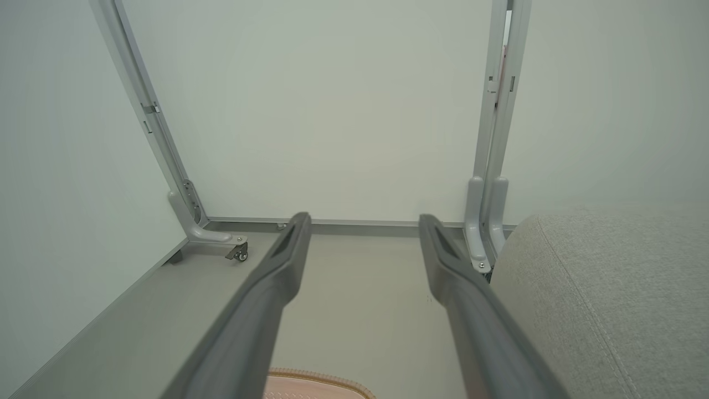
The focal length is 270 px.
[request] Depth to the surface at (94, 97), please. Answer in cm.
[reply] It's about 62.4 cm away.
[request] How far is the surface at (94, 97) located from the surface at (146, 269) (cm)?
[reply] The distance is about 47.1 cm.
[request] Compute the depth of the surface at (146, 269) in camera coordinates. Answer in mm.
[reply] Estimated at 767 mm.
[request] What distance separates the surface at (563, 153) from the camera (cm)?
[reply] That's 68.9 cm.
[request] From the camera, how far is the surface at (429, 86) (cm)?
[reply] 68.1 cm, roughly.
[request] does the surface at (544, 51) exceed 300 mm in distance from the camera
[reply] yes
